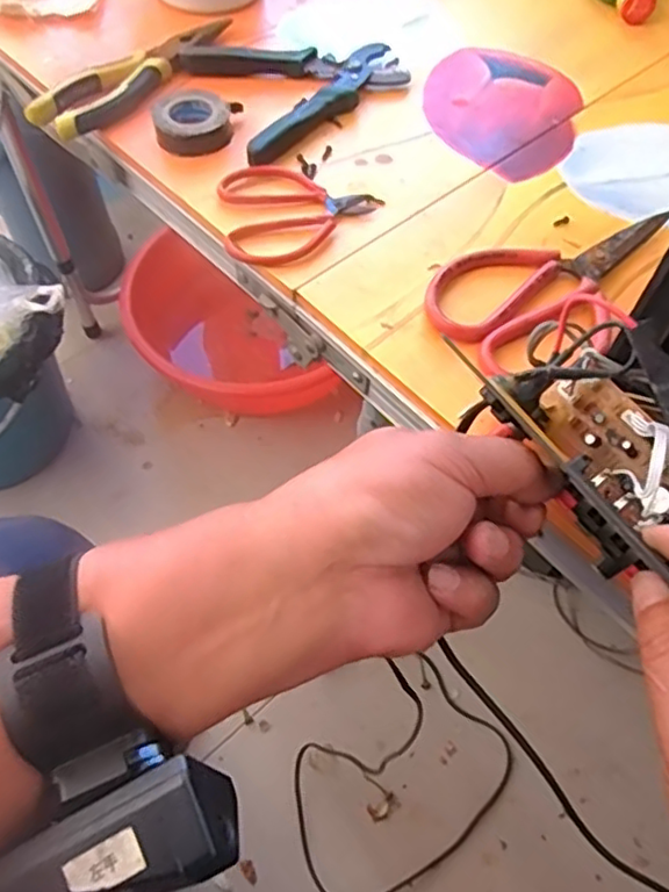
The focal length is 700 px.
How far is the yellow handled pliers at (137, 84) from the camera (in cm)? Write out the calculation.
Edge pixels: (37, 127), (230, 19)
Actual size parallel to the image plane ≈ 17.0 cm
Size in pixels = √((230 - 37)² + (127 - 19)²) = 221 px
Distance = focal length · actual size / size in pixels = 700 · 17.0 / 221 = 53.8 cm
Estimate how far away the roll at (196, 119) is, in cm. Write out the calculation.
Edge pixels: (151, 111), (242, 111)
Actual size parallel to the image plane ≈ 6.6 cm
Size in pixels = 242 - 151 = 91 px
Distance = focal length · actual size / size in pixels = 700 · 6.6 / 91 = 50.8 cm
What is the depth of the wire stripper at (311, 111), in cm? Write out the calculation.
Edge pixels: (180, 68), (400, 66)
Actual size parallel to the image plane ≈ 16.8 cm
Size in pixels = √((400 - 180)² + (68 - 66)²) = 220 px
Distance = focal length · actual size / size in pixels = 700 · 16.8 / 220 = 53.5 cm
